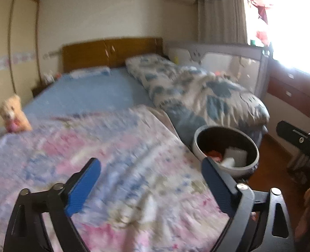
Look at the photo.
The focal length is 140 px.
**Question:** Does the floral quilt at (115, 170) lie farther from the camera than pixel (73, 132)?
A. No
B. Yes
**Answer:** A

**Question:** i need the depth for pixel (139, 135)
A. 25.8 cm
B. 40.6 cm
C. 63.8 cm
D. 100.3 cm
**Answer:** B

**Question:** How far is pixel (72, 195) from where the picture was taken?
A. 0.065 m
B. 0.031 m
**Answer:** A

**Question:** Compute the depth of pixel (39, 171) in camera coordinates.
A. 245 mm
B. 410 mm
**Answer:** A

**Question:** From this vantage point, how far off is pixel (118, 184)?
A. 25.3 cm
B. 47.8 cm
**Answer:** A

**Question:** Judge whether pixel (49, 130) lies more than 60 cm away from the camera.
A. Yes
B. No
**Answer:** B

